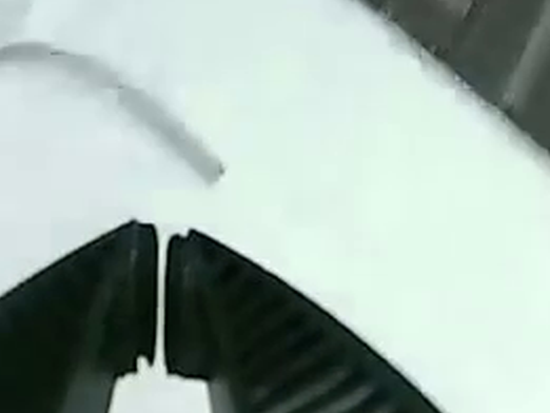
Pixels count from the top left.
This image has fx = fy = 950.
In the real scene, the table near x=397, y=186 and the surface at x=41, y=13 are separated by twenty centimetres, point to point.
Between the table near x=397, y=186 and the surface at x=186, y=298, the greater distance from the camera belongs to the table near x=397, y=186.
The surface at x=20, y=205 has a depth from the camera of forty-one centimetres.
